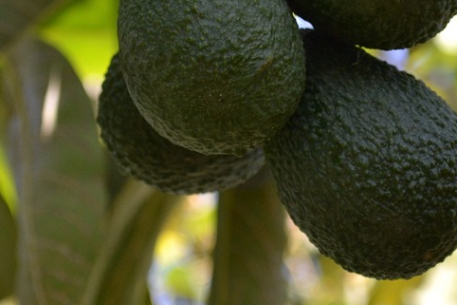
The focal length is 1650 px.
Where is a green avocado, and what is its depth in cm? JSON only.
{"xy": [375, 165], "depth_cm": 54.1}
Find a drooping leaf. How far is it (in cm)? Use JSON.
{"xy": [53, 197], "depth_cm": 73.1}
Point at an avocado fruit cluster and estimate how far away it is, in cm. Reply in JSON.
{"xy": [309, 81], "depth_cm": 56.2}
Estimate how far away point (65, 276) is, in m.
0.71
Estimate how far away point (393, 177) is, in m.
0.54
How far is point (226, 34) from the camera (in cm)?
52.4
